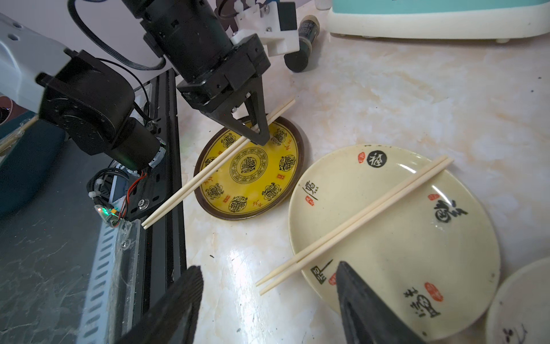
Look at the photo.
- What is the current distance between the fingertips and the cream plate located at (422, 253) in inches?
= 5.5
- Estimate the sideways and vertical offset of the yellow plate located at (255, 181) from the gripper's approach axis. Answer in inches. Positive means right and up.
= (-0.7, -1.5)
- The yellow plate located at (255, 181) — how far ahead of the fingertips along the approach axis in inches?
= 5.8
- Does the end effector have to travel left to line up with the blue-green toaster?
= no
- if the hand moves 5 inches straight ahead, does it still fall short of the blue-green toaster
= yes
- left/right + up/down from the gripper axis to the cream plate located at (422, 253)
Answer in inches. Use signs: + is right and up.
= (4.9, -1.6)
